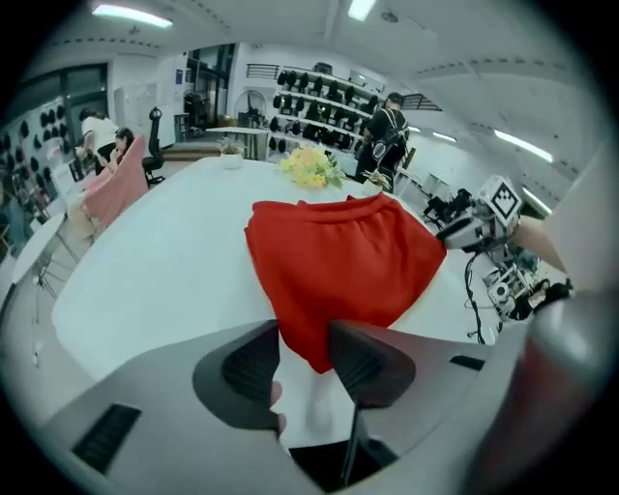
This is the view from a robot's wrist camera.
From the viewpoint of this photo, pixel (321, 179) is 340 mm away.
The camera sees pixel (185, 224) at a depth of 191 mm.
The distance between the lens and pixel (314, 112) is 2005 mm.
